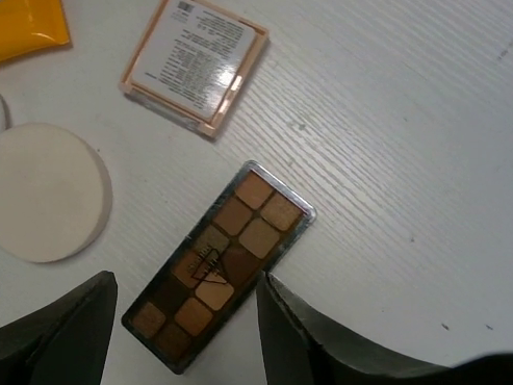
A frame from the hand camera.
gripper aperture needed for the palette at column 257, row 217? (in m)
about 0.05 m
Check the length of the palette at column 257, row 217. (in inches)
about 5 in
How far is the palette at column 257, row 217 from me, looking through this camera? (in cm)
about 24 cm
